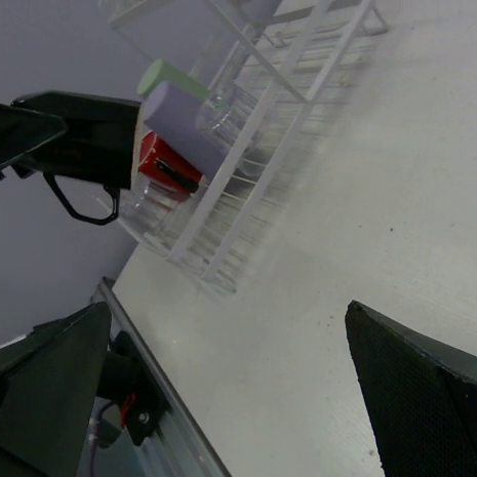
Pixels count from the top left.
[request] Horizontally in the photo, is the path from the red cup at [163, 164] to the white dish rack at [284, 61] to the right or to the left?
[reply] right
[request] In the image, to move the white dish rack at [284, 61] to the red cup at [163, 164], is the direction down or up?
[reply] down
